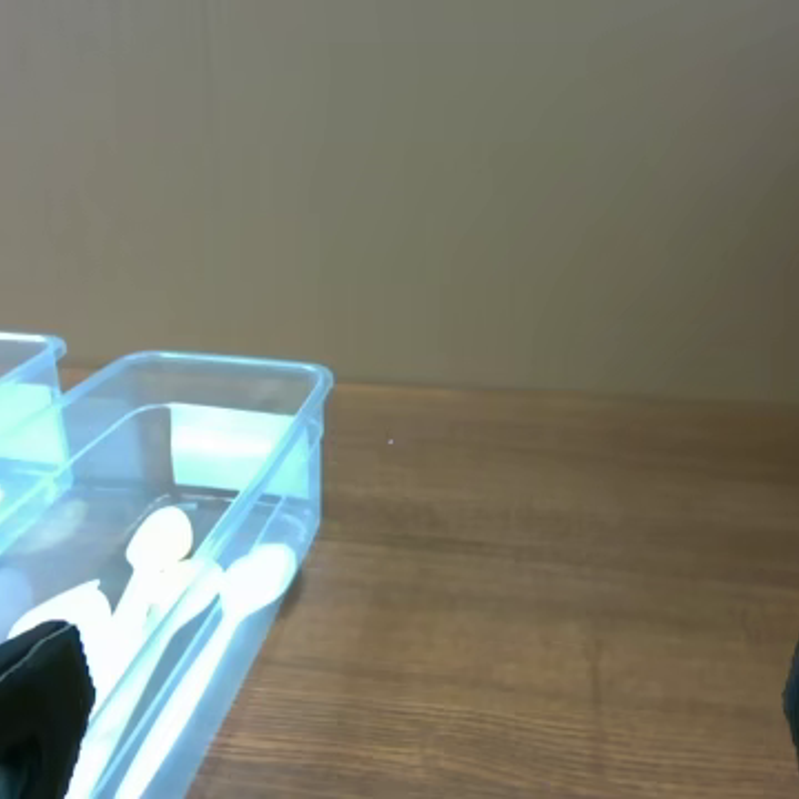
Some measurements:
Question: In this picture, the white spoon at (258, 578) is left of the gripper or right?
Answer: Left.

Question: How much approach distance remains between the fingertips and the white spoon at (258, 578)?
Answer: 23.1 cm.

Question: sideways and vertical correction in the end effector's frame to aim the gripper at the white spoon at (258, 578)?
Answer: 9.5 cm left, then 17.2 cm down.

